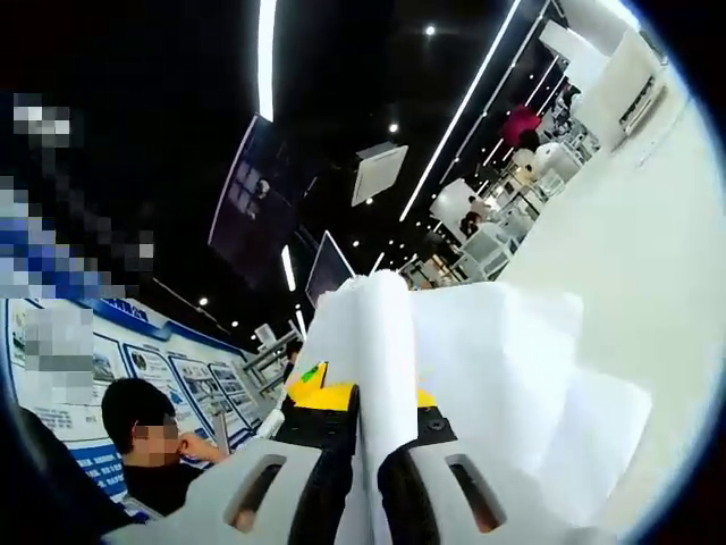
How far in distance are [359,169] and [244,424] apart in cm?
366.0

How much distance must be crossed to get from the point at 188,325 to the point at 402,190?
14.722ft

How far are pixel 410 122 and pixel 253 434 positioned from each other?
493.1 centimetres

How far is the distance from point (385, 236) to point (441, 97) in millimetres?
3282

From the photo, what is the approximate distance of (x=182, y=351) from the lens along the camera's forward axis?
7.135ft

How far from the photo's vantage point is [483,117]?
385.3cm

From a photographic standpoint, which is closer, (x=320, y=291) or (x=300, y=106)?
(x=320, y=291)

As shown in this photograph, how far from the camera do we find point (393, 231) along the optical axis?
5.386 meters

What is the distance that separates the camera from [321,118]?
2174 millimetres

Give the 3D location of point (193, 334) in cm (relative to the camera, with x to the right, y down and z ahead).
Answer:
(-256.9, 87.8, 287.0)

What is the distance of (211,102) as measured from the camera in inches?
50.70

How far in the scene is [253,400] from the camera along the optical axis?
3.411 meters

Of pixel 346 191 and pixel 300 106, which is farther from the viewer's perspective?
pixel 346 191

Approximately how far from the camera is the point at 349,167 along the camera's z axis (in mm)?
3055

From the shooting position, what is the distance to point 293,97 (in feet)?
5.728

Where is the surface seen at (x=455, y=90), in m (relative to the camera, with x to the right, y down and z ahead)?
(1.479, -2.997, 2.778)

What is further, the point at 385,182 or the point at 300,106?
the point at 385,182
